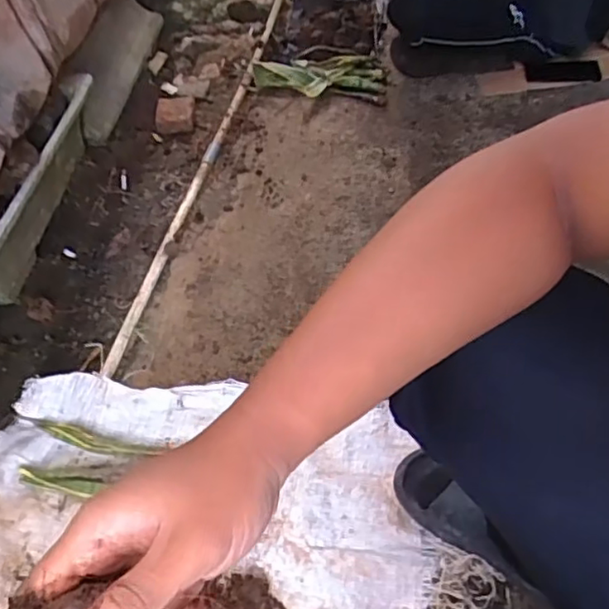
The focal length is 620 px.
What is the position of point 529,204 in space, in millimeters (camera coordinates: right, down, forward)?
(129, -57, 357)

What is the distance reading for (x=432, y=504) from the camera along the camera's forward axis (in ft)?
2.49

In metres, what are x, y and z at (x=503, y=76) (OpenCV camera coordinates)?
(0.428, -0.490, 1.336)

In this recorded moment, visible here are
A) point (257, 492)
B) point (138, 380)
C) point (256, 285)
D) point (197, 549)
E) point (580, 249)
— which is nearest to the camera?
point (197, 549)

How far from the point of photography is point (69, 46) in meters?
1.05

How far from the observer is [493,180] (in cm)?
37.1

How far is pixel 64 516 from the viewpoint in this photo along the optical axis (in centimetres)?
83.9

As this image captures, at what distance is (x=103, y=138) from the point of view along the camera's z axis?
52.36 inches

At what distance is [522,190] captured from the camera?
361 mm

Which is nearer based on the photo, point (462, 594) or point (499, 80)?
point (462, 594)

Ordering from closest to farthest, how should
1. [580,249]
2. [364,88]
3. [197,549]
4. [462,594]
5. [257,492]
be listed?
[197,549], [257,492], [580,249], [462,594], [364,88]

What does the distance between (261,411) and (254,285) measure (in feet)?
2.50

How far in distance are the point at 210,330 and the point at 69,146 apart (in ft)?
1.76

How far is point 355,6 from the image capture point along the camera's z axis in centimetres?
161.0

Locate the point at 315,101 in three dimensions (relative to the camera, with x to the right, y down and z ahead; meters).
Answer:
(0.025, -0.452, 1.384)

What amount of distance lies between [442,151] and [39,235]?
2.566ft

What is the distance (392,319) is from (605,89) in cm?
122.9

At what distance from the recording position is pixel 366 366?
13.30 inches

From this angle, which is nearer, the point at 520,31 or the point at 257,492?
the point at 257,492

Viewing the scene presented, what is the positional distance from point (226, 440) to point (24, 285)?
2.907 ft

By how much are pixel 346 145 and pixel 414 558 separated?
82.7cm

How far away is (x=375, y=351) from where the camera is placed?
0.34 m
